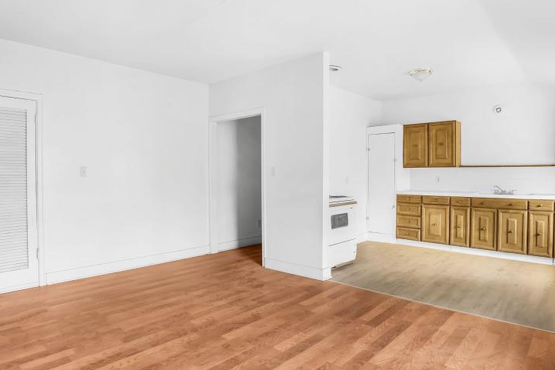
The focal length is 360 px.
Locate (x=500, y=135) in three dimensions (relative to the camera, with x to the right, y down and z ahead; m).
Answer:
(3.61, -0.80, 5.48)

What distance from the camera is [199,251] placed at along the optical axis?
5.64 meters

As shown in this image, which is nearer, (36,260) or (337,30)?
(337,30)

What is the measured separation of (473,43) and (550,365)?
304cm

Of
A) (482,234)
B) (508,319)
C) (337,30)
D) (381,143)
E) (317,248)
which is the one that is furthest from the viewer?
(381,143)

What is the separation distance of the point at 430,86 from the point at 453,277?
10.0 feet

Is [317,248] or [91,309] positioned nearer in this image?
[91,309]

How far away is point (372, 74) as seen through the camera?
496 centimetres

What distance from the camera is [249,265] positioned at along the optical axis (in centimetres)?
491

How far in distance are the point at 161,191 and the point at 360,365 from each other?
3.76 metres

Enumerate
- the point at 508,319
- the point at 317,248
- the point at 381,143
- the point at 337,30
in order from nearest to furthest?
the point at 508,319, the point at 337,30, the point at 317,248, the point at 381,143

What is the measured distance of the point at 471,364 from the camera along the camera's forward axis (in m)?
2.28

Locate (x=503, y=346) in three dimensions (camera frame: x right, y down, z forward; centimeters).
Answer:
(163, 116, 248)

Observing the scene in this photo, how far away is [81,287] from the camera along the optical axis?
421cm

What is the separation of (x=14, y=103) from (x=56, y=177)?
2.88ft

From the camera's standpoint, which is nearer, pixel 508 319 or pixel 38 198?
pixel 508 319

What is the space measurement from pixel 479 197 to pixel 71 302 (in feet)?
17.5

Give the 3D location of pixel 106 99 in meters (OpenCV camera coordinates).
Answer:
(-2.14, -1.08, 4.71)

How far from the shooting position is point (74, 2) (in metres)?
3.09

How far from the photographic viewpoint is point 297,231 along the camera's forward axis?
175 inches

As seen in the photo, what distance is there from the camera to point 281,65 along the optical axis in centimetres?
457

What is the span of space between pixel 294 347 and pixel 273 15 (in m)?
2.76

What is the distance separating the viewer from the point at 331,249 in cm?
436
